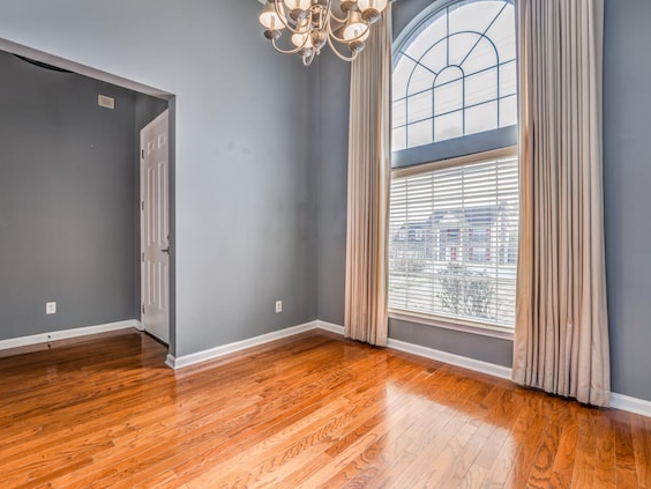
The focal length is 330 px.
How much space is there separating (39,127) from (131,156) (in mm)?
866

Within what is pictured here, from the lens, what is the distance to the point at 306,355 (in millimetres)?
3200

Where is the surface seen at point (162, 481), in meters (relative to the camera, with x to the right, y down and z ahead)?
(-0.76, 1.10, 1.56)

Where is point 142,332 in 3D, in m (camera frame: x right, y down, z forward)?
(-2.17, 1.04, 3.98)

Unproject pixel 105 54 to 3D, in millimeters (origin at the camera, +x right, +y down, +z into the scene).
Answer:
(-1621, -1397, 2481)

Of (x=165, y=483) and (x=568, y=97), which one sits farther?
(x=568, y=97)

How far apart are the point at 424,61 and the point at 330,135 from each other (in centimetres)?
124

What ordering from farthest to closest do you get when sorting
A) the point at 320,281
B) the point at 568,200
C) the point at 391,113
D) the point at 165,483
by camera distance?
the point at 320,281 → the point at 391,113 → the point at 568,200 → the point at 165,483

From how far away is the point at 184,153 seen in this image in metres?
2.93

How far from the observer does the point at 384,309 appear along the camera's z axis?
3355mm

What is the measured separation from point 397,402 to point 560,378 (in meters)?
1.15

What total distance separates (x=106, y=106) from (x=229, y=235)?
2.34 meters

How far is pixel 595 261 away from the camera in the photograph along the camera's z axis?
7.05 feet

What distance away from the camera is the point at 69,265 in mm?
3735

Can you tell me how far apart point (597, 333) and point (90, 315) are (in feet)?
15.7

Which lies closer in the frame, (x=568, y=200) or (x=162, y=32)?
(x=568, y=200)

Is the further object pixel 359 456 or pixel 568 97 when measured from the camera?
pixel 568 97

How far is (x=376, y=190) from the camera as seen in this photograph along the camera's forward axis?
3362mm

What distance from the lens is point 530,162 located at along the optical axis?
2.42 meters

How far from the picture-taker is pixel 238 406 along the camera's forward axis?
2255mm

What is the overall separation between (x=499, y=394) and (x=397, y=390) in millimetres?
720

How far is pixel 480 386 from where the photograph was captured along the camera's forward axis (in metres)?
2.51

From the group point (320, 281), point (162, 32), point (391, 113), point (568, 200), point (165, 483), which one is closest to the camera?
point (165, 483)
